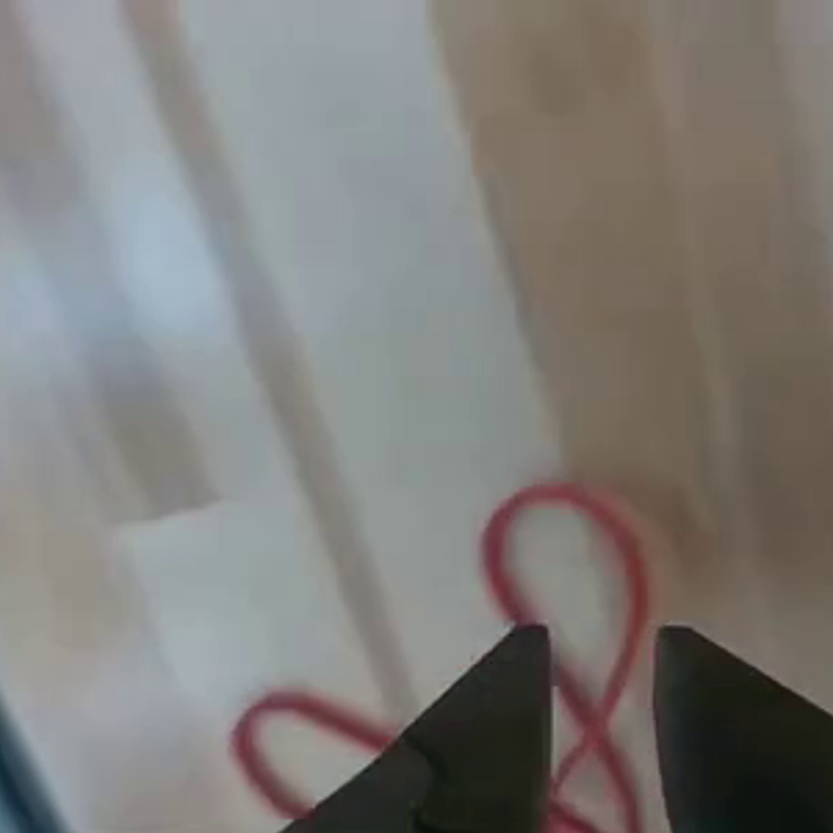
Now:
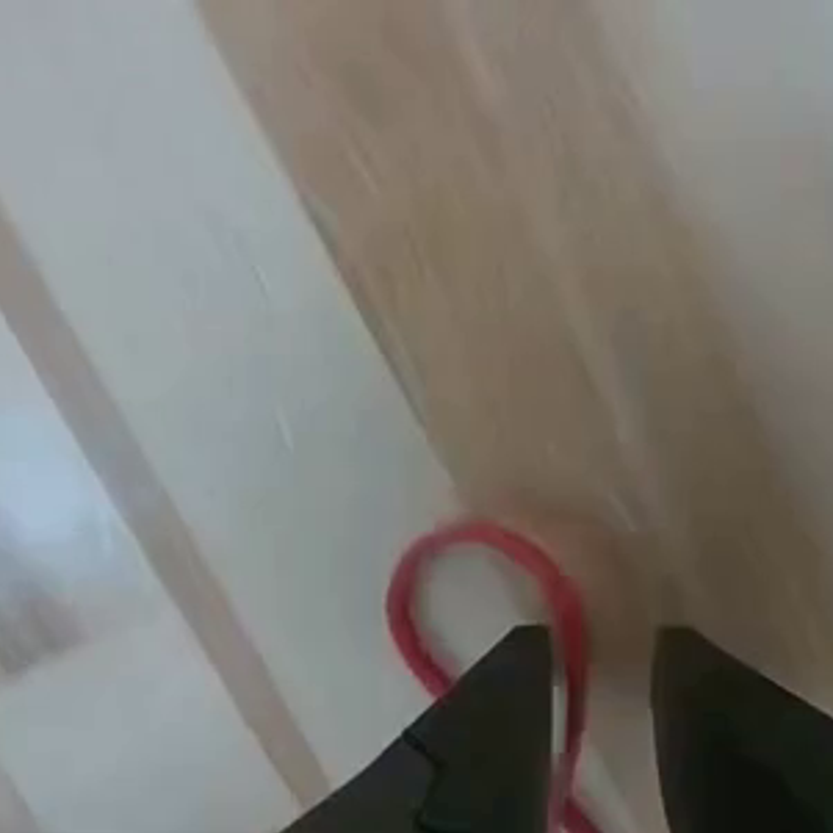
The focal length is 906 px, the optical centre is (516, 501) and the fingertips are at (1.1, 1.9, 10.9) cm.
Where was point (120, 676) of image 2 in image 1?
[245, 540]
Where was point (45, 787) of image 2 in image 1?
[173, 624]
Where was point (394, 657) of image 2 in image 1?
[478, 577]
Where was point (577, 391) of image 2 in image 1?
[682, 396]
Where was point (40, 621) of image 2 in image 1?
[183, 469]
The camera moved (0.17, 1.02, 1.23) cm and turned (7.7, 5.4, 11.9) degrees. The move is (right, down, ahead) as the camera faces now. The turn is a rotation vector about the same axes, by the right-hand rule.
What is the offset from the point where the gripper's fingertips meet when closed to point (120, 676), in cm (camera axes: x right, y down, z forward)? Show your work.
Match in image 1: (245, 540)
Lens distortion: small
Corrected for the turn = (245, 540) rotated by (-7.7, -5.4, -11.9) degrees = (171, 734)
Disparity in y = 734 - 676 = 58 px
Pixels from centre = 734 - 501 = 233 px
Depth = (focal length × move down - pixels from centre × move ahead) / disparity = (906 × 1.02 - 233 × 1.23) / 58 = (924.12 - 286.59) / 58 = 637.53 / 58 = 11.0 cm
Right of the camera = (x - centre x) × depth / focal length = (120 - 516) × 11.0 / 906 = -4.8 cm
Down from the camera = (y - centre y) × depth / focal length = (676 - 501) × 11.0 / 906 = 2.1 cm
Offset = (right, down, depth) - fingertips = (-4.8, 2.1, 11.0) - (1.1, 1.9, 10.9) = (-5.9, 0.2, 0.1) cm
If I closed now, would that point be between the fingertips? no
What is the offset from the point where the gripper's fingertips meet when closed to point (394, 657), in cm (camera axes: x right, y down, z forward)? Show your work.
Match in image 1: (478, 577)
Lens distortion: small
Corrected for the turn = (478, 577) rotated by (-7.7, -5.4, -11.9) degrees = (421, 718)
Disparity in y = 718 - 657 = 61 px
Pixels from centre = 718 - 501 = 217 px
Depth = (focal length × move down - pixels from centre × move ahead) / disparity = (906 × 1.02 - 217 × 1.23) / 61 = (924.12 - 266.91) / 61 = 657.21 / 61 = 10.8 cm
Right of the camera = (x - centre x) × depth / focal length = (394 - 516) × 10.8 / 906 = -1.5 cm
Down from the camera = (y - centre y) × depth / focal length = (657 - 501) × 10.8 / 906 = 1.9 cm
Offset = (right, down, depth) - fingertips = (-1.5, 1.9, 10.8) - (1.1, 1.9, 10.9) = (-2.6, 0.0, -0.1) cm
If I closed now, would that point be between the fingertips? maybe
